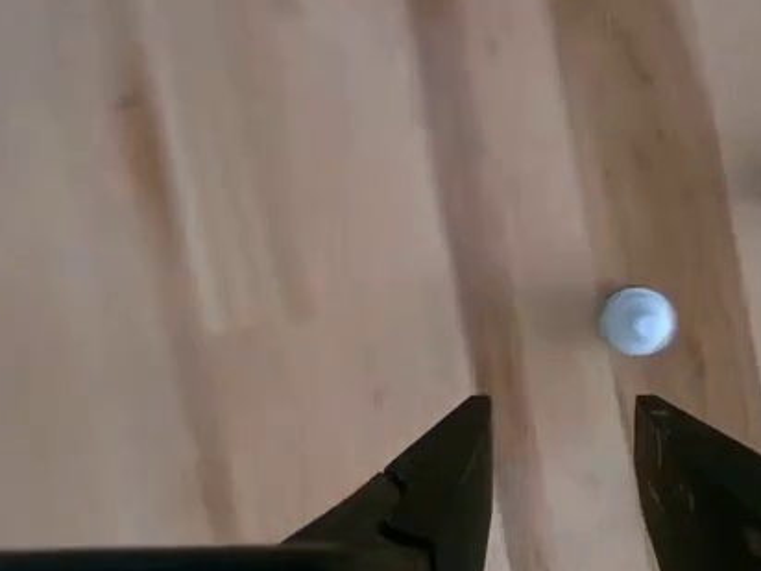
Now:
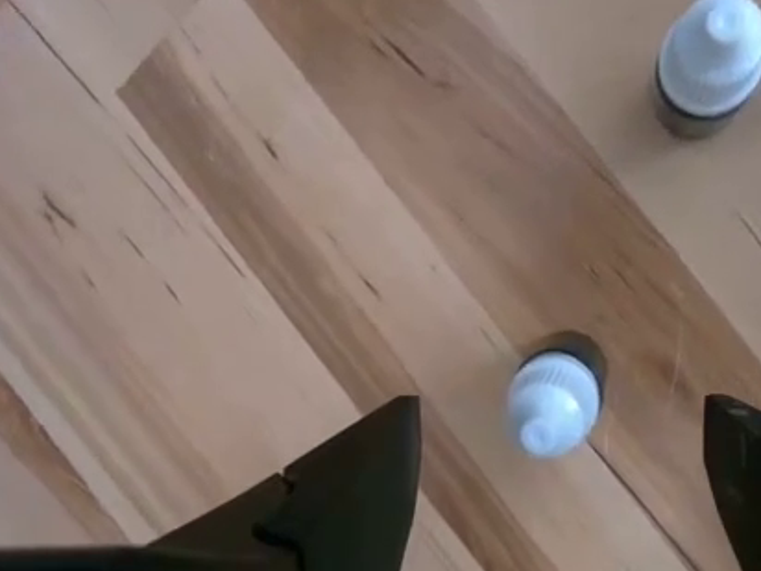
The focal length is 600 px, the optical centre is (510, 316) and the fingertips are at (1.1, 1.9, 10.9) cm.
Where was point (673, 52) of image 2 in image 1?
out of view
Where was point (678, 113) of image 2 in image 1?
out of view
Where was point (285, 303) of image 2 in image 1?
[438, 170]
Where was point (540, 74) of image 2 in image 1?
[715, 107]
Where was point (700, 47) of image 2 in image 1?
out of view
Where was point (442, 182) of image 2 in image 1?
[608, 143]
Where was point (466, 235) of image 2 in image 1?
[604, 188]
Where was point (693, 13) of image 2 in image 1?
out of view
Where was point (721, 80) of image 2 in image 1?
out of view
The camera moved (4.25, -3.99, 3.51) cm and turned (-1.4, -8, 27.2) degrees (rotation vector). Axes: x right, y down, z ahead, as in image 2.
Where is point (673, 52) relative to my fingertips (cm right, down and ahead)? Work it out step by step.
Same point in image 1: out of view, so can't triangulate
Depth by eye ≈ 10.1 cm
Right of the camera = (x - centre x) · depth / focal length = (673 - 510) · 10.1 / 600 = 2.7 cm
Down from the camera = (y - centre y) · depth / focal length = (52 - 316) · 10.1 / 600 = -4.4 cm
From the fingertips = (right, down, depth) - fingertips = (2.7, -4.4, 10.1) - (1.1, 1.9, 10.9) = (1.6, -6.3, -0.8) cm
Between the fingers? no
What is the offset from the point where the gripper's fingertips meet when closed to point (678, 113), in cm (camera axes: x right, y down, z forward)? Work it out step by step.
Same point in image 1: out of view, so can't triangulate
Depth by eye ≈ 11.5 cm
Right of the camera = (x - centre x) · depth / focal length = (678 - 510) · 11.5 / 600 = 3.2 cm
Down from the camera = (y - centre y) · depth / focal length = (113 - 316) · 11.5 / 600 = -3.9 cm
From the fingertips = (right, down, depth) - fingertips = (3.2, -3.9, 11.5) - (1.1, 1.9, 10.9) = (2.1, -5.8, 0.6) cm
Between the fingers? no
